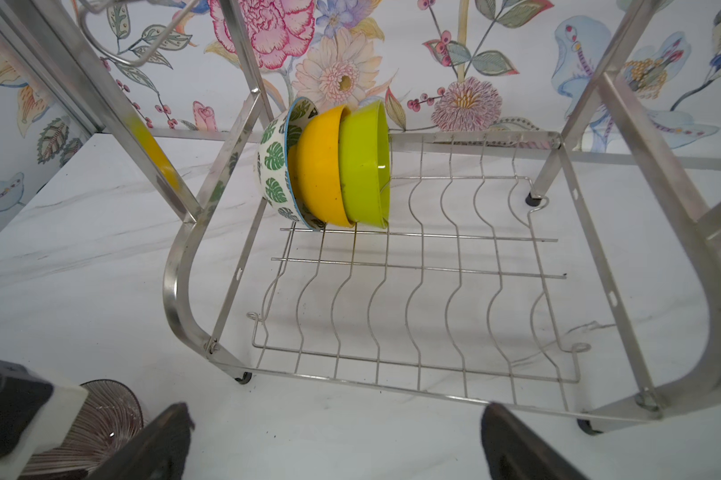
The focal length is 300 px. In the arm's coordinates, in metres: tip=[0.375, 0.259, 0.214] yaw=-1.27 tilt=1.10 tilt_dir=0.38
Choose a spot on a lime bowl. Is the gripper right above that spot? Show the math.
Lime bowl: pixel (364, 163)
Spot straight below the gripper: (364, 458)
Gap right in the image ≈ 0.021 m
Gap up in the image ≈ 0.183 m
Image right, in the arm's axes = (cos(yaw), sin(yaw)) = (cos(-1.27), sin(-1.27)) = (0.296, -0.955)
Image up, in the arm's axes = (-sin(yaw), cos(yaw)) = (0.955, 0.296)
Move = gap right * image right + gap up * image up = 0.021 * (0.296, -0.955) + 0.183 * (0.955, 0.296) = (0.181, 0.034) m
Goal = tip + move = (0.375, 0.259) + (0.181, 0.034) = (0.556, 0.293) m
Distance to move = sqrt(0.181^2 + 0.034^2) = 0.184 m
Lined up (within 0.02 m)? 0.184 >= 0.02, so no
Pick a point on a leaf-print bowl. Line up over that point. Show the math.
Leaf-print bowl: pixel (278, 167)
Spot straight below the gripper: (364, 458)
Gap right in the image ≈ -0.051 m
Gap up in the image ≈ 0.186 m
Image right, in the arm's axes = (cos(yaw), sin(yaw)) = (cos(-1.27), sin(-1.27)) = (0.296, -0.955)
Image up, in the arm's axes = (-sin(yaw), cos(yaw)) = (0.955, 0.296)
Move = gap right * image right + gap up * image up = -0.051 * (0.296, -0.955) + 0.186 * (0.955, 0.296) = (0.163, 0.104) m
Goal = tip + move = (0.375, 0.259) + (0.163, 0.104) = (0.538, 0.363) m
Distance to move = sqrt(0.163^2 + 0.104^2) = 0.193 m
Lined up already (within 0.02 m)? 0.193 >= 0.02, so no
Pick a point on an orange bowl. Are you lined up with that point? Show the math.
Orange bowl: pixel (319, 167)
Spot straight below the gripper: (364, 458)
Gap right in the image ≈ -0.017 m
Gap up in the image ≈ 0.185 m
Image right, in the arm's axes = (cos(yaw), sin(yaw)) = (cos(-1.27), sin(-1.27)) = (0.296, -0.955)
Image up, in the arm's axes = (-sin(yaw), cos(yaw)) = (0.955, 0.296)
Move = gap right * image right + gap up * image up = -0.017 * (0.296, -0.955) + 0.185 * (0.955, 0.296) = (0.172, 0.071) m
Goal = tip + move = (0.375, 0.259) + (0.172, 0.071) = (0.547, 0.330) m
Distance to move = sqrt(0.172^2 + 0.071^2) = 0.186 m
Lined up (within 0.02 m)? 0.186 >= 0.02, so no
